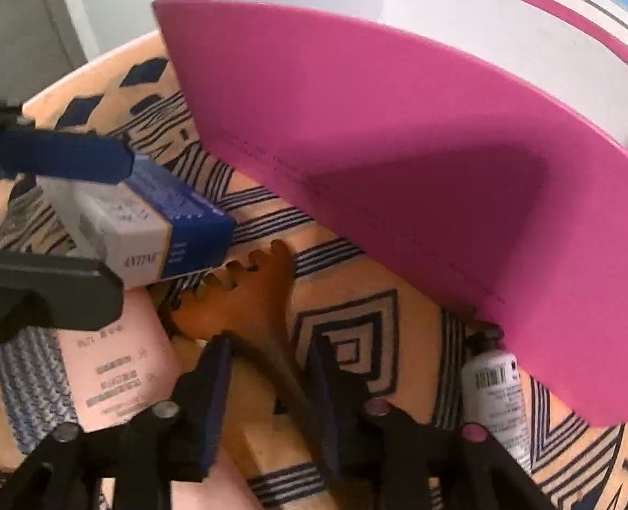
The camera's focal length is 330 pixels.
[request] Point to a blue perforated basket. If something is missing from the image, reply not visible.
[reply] not visible
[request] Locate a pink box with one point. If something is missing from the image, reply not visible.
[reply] [418, 183]
